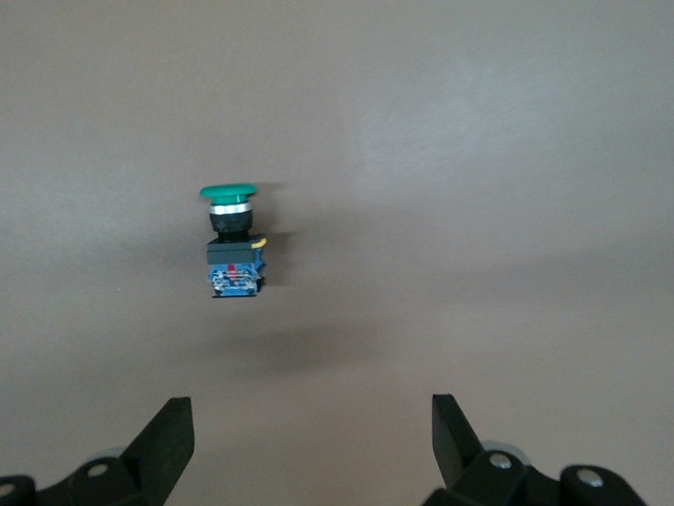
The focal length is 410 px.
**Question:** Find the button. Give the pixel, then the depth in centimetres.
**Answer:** 233,250, 27.1 centimetres

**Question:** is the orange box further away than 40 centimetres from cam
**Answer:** This image doesn't seem to have an orange box in it.

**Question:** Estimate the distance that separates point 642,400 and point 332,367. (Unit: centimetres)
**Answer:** It's about 23.6 centimetres.

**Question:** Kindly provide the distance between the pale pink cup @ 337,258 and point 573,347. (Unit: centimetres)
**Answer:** I'd need a view that shows the pale pink cup, and this one doesn't.

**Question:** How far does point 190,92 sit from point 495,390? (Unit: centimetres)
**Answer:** I get 31.4 centimetres.

